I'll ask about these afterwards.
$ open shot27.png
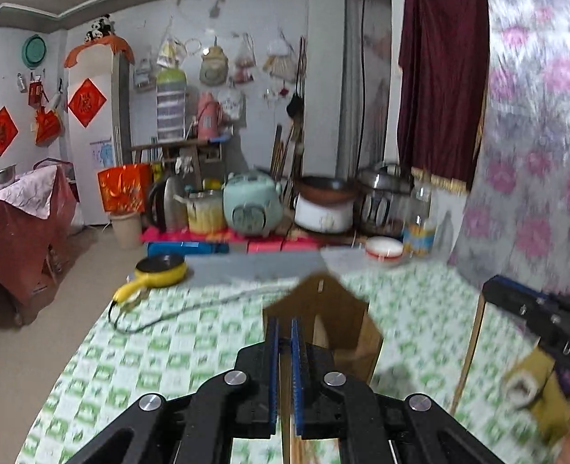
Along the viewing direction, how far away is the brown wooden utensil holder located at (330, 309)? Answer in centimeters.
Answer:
34.6
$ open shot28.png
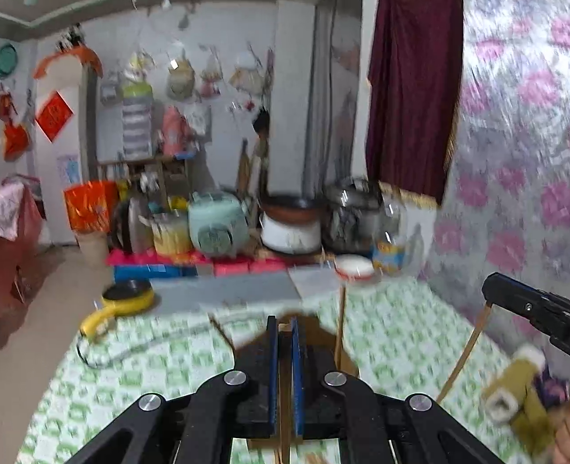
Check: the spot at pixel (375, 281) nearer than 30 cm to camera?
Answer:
No
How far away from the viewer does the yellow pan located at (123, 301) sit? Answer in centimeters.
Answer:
59.0
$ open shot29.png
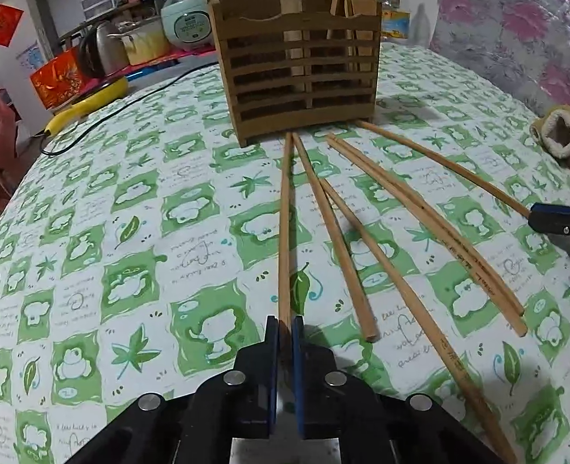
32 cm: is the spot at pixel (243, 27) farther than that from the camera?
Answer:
No
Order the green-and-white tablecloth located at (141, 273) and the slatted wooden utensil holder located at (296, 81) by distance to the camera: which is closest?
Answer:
green-and-white tablecloth
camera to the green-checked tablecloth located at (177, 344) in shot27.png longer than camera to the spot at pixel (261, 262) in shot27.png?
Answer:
No
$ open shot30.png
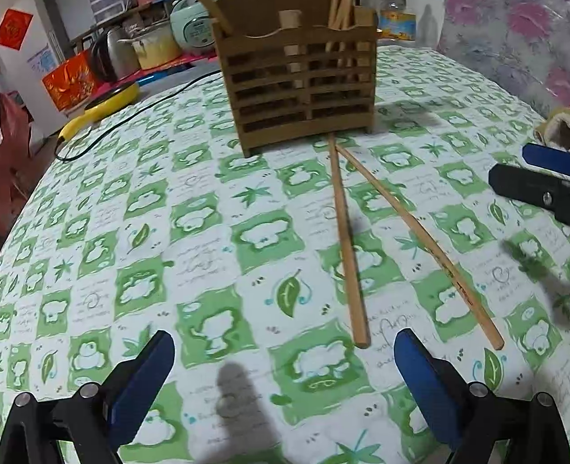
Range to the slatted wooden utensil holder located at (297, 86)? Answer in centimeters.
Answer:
22.4
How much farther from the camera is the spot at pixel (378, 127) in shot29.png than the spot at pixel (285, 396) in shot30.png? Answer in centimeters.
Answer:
14.2
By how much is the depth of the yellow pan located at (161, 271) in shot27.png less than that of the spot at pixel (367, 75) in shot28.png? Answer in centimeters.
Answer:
41.7
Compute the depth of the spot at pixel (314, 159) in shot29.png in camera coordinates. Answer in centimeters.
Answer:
21.9
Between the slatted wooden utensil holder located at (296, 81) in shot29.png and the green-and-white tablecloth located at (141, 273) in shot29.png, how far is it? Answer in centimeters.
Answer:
19.3
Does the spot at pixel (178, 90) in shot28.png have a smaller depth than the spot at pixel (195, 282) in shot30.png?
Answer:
No
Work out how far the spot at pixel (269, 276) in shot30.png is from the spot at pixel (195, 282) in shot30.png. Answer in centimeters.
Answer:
4.8
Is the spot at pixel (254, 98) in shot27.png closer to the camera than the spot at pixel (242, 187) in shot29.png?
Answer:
No
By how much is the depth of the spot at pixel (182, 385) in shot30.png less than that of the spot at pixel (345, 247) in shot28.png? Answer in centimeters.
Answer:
89.1
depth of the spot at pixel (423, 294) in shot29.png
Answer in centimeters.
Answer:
13.3
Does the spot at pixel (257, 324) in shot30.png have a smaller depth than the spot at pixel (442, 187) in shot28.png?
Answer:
Yes
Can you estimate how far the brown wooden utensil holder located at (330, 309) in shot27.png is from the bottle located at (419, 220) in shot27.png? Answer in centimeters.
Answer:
61.9
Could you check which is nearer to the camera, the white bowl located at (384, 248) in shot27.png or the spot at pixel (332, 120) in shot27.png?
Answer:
white bowl located at (384, 248) in shot27.png
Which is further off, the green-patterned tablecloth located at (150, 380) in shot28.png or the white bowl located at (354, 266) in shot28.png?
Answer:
white bowl
